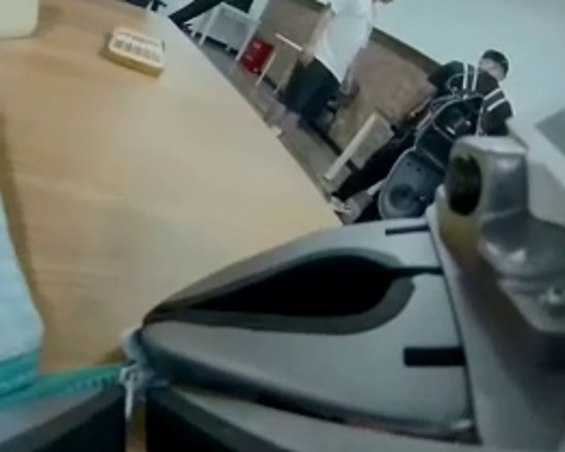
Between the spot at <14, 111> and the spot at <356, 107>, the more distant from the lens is the spot at <356, 107>.
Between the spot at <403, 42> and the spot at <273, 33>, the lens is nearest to the spot at <403, 42>.
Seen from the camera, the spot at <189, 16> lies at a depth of 2.1 m.
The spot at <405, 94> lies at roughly 3.5 m from the camera.
